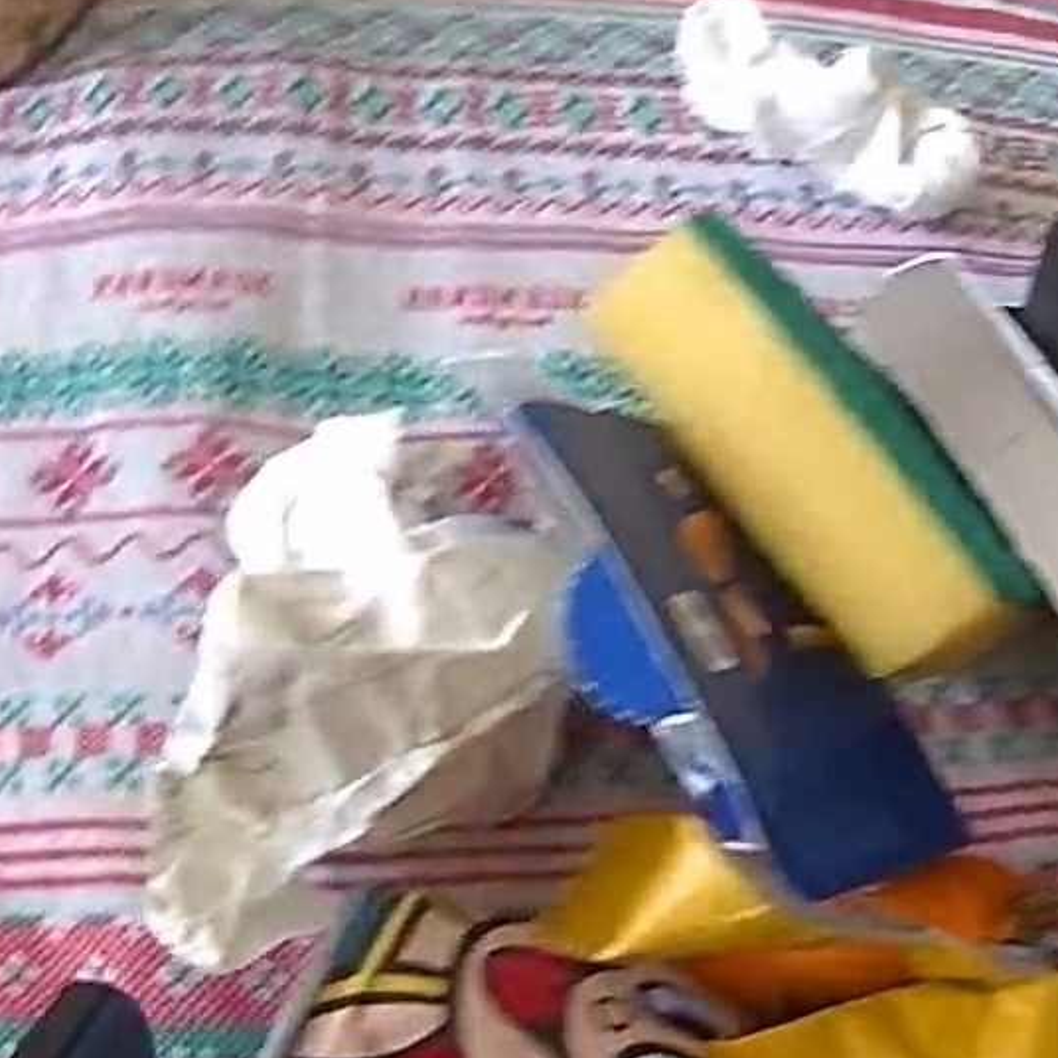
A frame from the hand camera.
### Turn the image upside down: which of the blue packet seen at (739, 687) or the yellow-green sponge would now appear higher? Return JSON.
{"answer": "the blue packet"}

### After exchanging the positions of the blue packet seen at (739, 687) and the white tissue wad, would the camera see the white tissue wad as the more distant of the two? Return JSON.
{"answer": "no"}

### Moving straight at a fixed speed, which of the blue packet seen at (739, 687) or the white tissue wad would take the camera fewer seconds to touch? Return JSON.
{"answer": "the blue packet"}

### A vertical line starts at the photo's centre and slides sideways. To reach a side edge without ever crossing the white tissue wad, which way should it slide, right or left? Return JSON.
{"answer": "left"}

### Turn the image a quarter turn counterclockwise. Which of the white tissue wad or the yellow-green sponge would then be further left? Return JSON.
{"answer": "the white tissue wad"}

